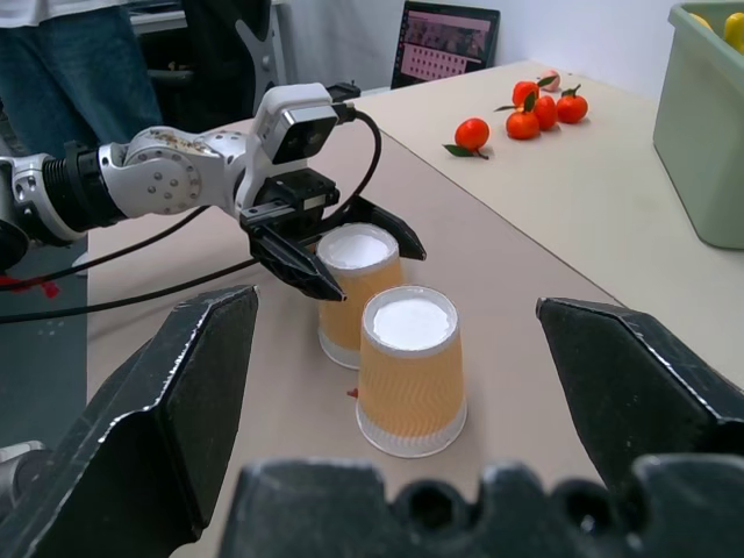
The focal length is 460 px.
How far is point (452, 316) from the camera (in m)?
0.255
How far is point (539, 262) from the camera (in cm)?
41.1
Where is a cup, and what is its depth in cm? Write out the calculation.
Location: (412, 406)
Edges: (412, 286), (412, 457)
Size in pixels = 457 − 286 = 171 px
Physical size ≈ 10.1 cm
Distance from the camera = focal length × physical size ÷ size in pixels = 460 × 10.1 ÷ 171 = 27.2 cm
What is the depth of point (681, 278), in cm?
37.8
